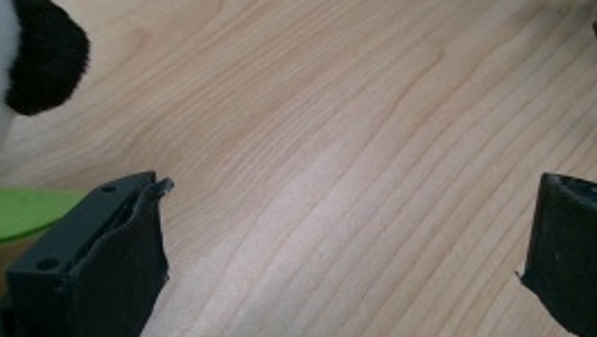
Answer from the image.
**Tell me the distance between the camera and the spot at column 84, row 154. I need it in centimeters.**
16 cm.

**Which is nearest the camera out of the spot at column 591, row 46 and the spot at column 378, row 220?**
The spot at column 378, row 220.

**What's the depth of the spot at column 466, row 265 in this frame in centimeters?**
16 cm.

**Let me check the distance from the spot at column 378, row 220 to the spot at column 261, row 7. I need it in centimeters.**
12 cm.

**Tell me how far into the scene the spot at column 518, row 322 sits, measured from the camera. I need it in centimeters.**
15 cm.

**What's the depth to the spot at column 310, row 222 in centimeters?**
16 cm.

